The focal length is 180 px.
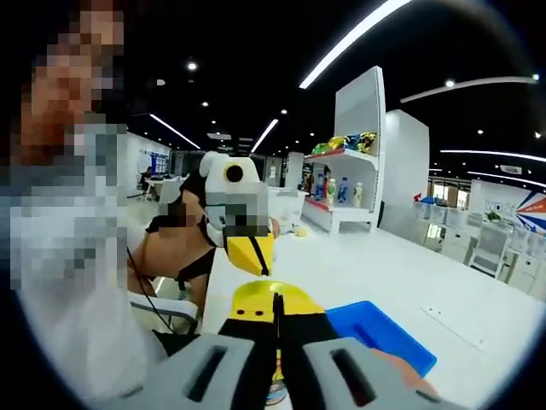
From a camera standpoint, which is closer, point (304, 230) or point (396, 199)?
point (304, 230)

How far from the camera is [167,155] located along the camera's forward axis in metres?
5.872

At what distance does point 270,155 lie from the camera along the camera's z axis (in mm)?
5588

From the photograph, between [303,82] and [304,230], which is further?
[303,82]

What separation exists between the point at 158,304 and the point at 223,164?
48.0 centimetres

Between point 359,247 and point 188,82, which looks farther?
point 188,82

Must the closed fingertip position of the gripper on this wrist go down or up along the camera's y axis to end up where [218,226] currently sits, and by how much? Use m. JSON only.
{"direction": "up", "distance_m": 0.032}

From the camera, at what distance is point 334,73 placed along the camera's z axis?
218.1 centimetres

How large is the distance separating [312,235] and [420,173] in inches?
109.13

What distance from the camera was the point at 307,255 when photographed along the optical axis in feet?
2.429

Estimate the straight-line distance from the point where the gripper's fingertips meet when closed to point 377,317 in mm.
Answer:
290

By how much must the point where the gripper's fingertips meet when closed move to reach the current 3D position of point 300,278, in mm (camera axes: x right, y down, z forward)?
(49, 179, 427)

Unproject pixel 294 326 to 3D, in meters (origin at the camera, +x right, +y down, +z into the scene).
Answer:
(0.006, 0.055, 0.069)

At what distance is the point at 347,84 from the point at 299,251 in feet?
5.230

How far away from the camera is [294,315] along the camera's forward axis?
7.8 cm

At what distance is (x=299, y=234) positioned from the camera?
0.994 m

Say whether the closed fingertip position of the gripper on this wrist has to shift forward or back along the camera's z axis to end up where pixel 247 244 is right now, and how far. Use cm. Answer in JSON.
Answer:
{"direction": "forward", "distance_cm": 4.1}

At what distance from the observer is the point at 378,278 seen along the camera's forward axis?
1.790ft

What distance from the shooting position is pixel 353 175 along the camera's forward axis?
1289 mm

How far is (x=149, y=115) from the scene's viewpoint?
370.3 cm

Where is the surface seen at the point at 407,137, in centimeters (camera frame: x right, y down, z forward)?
(205.0, -112.3, 227.6)

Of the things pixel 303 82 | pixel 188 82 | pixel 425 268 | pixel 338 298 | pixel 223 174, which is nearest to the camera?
pixel 223 174

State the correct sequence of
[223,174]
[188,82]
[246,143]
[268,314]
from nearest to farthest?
[268,314] → [223,174] → [188,82] → [246,143]

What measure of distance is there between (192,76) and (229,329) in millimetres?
3793

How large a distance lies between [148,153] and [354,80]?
22.558ft

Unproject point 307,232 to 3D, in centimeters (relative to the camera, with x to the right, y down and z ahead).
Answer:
(15.1, 15.8, 106.7)

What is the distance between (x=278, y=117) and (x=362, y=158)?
385.9cm
